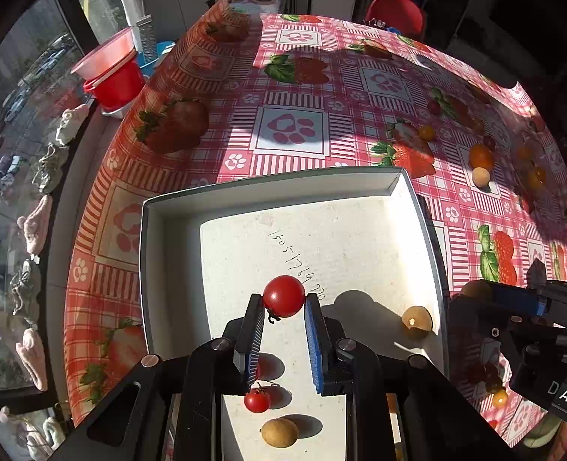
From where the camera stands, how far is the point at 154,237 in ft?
0.515

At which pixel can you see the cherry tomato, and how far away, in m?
[284, 296], 0.109 m

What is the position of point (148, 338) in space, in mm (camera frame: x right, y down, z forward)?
(-90, 70, 123)

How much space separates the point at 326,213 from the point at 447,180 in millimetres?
156

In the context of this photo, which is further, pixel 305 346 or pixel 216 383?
pixel 305 346

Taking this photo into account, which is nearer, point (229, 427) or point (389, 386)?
point (389, 386)

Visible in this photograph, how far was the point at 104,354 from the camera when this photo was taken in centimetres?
12.6

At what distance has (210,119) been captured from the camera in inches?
8.76

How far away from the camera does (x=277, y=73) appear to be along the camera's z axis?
9.94 inches

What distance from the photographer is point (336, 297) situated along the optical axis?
16.5 centimetres

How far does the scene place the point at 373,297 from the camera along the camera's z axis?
166mm

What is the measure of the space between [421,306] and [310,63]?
32.5 centimetres

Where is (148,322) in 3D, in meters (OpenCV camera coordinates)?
(-0.090, 0.060, 0.127)

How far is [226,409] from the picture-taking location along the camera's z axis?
5.31 inches

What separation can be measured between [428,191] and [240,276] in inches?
7.82

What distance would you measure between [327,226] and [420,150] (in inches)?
6.03

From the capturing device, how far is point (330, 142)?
21.5 cm

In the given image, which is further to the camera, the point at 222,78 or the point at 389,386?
the point at 222,78

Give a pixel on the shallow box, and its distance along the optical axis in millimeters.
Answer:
(267, 189), 172 millimeters
